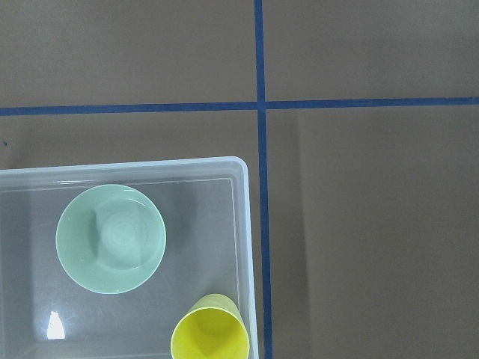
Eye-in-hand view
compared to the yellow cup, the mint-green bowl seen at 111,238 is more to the left in this shot.
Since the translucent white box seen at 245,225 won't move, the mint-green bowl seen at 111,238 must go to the right in the image to meet it.
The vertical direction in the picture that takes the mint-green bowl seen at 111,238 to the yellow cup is down.
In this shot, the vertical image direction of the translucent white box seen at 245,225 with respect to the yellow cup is up.
